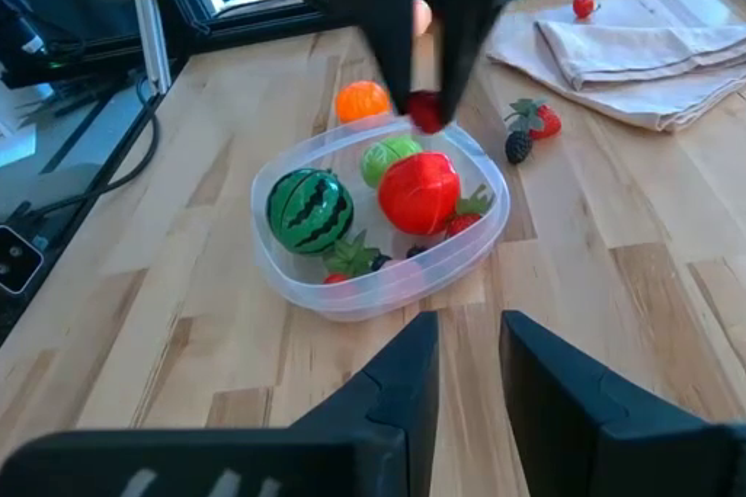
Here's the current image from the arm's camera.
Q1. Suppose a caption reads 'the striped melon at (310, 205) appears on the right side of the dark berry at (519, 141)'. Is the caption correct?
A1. no

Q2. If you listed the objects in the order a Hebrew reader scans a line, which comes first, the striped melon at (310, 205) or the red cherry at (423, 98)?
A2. the red cherry

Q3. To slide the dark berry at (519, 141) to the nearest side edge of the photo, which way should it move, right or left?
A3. right

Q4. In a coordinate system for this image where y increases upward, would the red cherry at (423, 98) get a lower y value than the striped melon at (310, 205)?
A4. no

